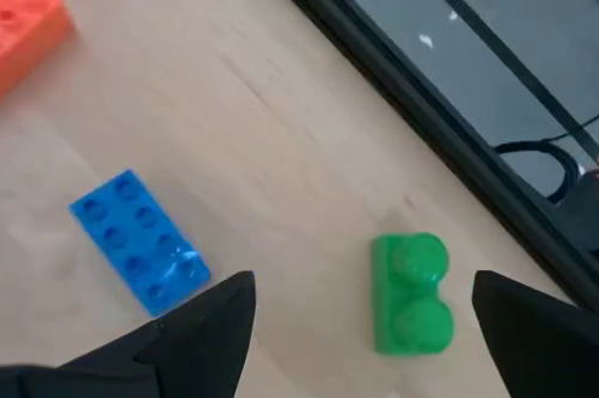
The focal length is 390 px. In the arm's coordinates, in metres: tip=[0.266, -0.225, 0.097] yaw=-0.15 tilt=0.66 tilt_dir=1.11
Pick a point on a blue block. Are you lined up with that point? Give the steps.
Blue block: pixel (157, 263)
Spot straight below the gripper: (302, 304)
Offset right in the image ~ -0.069 m
Offset up in the image ~ 0.015 m
Image right, in the arm's axes = (cos(yaw), sin(yaw)) = (cos(-0.15), sin(-0.15)) = (0.989, -0.149)
Image up, in the arm's axes = (-sin(yaw), cos(yaw)) = (0.149, 0.989)
Move = offset right * image right + offset up * image up = -0.069 * (0.989, -0.149) + 0.015 * (0.149, 0.989) = (-0.066, 0.025) m
Goal = tip + move = (0.266, -0.225) + (-0.066, 0.025) = (0.200, -0.200) m
Length of the move = sqrt((-0.066)**2 + 0.025**2) = 0.071 m
Lined up (within 0.02 m)? 0.071 >= 0.02, so no
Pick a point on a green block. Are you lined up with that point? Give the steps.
Green block: pixel (412, 314)
Spot straight below the gripper: (302, 304)
Offset right in the image ~ 0.047 m
Offset up in the image ~ -0.006 m
Image right, in the arm's axes = (cos(yaw), sin(yaw)) = (cos(-0.15), sin(-0.15)) = (0.989, -0.149)
Image up, in the arm's axes = (-sin(yaw), cos(yaw)) = (0.149, 0.989)
Move = offset right * image right + offset up * image up = 0.047 * (0.989, -0.149) + (-0.006) * (0.149, 0.989) = (0.046, -0.013) m
Goal = tip + move = (0.266, -0.225) + (0.046, -0.013) = (0.312, -0.238) m
Length of the move = sqrt(0.046**2 + (-0.013)**2) = 0.048 m
Lined up (within 0.02 m)? 0.048 >= 0.02, so no
